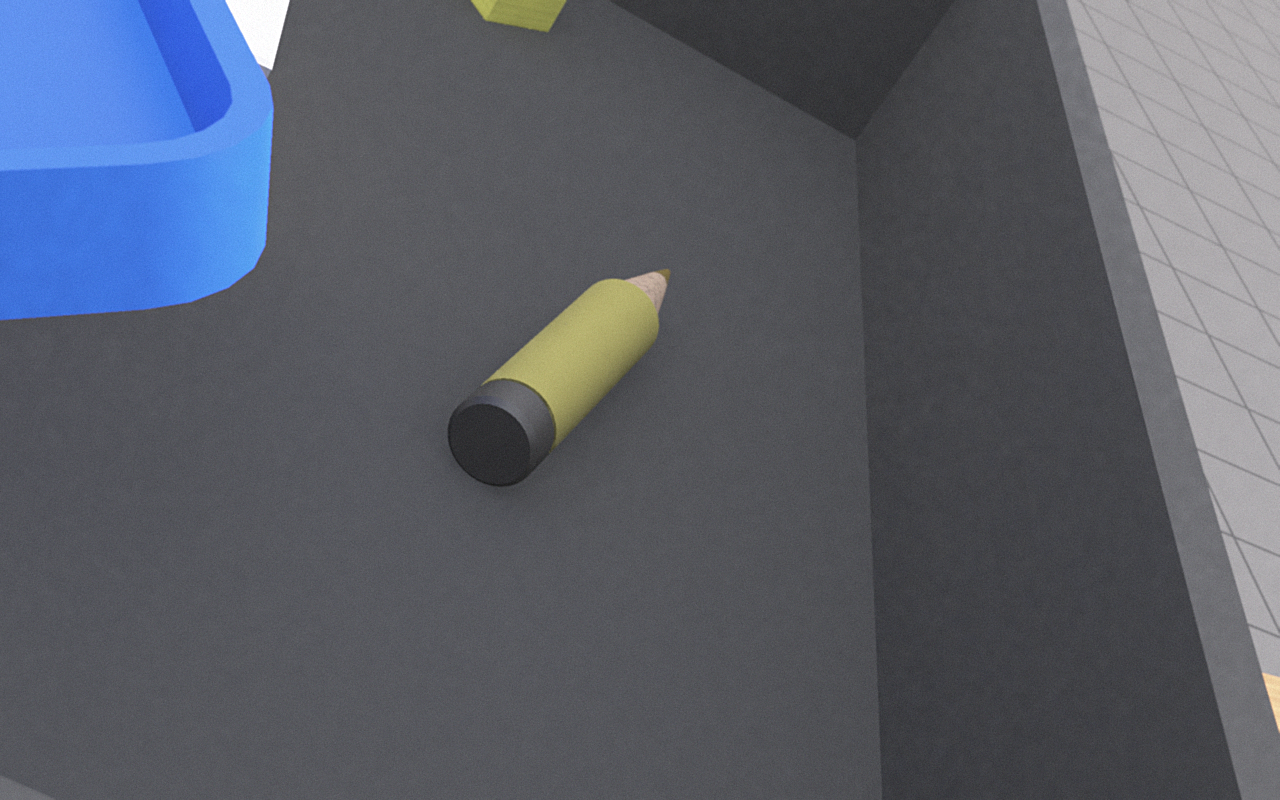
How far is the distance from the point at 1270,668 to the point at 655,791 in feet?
0.633

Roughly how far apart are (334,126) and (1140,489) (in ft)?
0.587

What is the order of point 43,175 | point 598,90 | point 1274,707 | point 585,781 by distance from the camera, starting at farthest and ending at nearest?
point 598,90 > point 1274,707 > point 585,781 > point 43,175

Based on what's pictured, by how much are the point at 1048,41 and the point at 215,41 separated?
232mm

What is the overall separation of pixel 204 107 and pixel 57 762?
8.2 centimetres

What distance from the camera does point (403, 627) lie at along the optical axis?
0.947 feet

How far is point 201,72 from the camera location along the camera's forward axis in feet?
0.799

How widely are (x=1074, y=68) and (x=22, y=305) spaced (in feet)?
0.863

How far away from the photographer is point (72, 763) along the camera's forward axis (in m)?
0.240

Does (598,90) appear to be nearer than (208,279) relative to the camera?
No

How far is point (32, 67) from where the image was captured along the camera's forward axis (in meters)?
0.258

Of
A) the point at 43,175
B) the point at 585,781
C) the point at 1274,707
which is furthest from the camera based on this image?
the point at 1274,707

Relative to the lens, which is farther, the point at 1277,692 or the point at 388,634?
the point at 1277,692

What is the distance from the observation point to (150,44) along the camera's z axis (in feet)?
0.882

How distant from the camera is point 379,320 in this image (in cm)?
34.5

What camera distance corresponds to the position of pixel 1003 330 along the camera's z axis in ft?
1.199

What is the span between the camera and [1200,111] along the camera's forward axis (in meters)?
0.736

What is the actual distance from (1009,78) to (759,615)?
6.10 inches

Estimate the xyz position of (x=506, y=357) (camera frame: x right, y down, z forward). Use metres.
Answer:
(-0.024, -0.008, 0.357)

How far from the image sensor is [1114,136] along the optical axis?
2.156ft

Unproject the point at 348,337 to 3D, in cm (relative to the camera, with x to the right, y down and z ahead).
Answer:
(-5.0, -1.1, 33.6)

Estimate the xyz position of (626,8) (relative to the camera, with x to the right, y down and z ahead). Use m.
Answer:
(-0.003, -0.101, 0.509)
